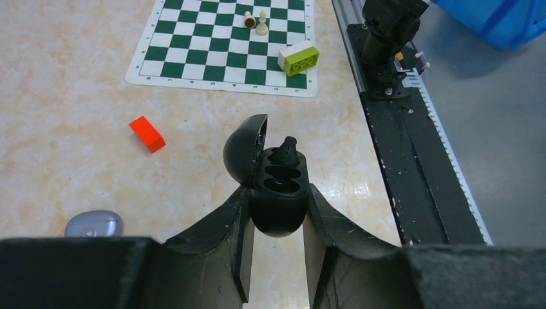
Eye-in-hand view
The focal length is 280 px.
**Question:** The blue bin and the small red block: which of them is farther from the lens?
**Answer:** The blue bin

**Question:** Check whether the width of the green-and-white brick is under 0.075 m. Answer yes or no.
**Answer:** Yes

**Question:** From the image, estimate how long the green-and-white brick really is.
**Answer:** 0.073 m

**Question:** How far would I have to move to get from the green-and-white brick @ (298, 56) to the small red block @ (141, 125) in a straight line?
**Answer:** 0.285 m

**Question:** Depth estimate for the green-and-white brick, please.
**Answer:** 0.493 m

